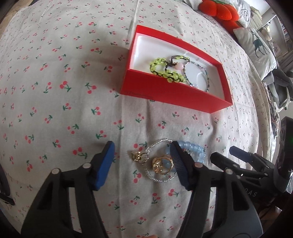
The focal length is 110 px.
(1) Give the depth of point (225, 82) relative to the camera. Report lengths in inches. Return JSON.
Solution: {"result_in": 6}
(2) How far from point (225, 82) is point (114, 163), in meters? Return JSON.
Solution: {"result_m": 0.22}
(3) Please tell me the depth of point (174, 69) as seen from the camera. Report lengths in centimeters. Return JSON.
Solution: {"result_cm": 14}
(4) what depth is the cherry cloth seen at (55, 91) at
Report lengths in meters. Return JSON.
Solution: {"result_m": 0.11}
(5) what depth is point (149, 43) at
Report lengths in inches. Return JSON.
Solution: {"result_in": 5}
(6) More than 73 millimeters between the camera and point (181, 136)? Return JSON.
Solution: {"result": true}
